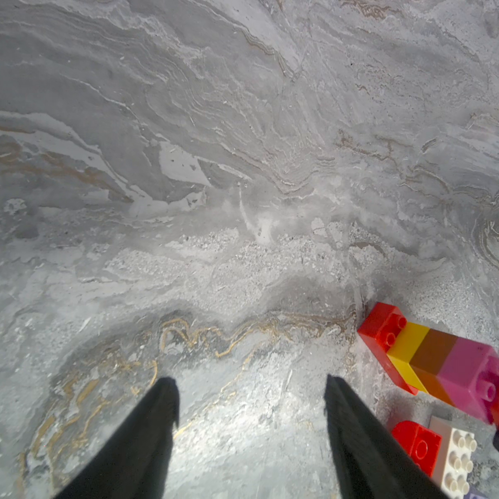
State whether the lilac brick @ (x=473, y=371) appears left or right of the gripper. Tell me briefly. The lilac brick @ (x=473, y=371) lies to the gripper's right.
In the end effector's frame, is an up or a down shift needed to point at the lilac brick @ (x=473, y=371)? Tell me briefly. Go down.
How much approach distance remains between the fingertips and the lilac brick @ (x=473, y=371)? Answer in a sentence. The fingertips would come level with the lilac brick @ (x=473, y=371) after a forward move of 52 mm.
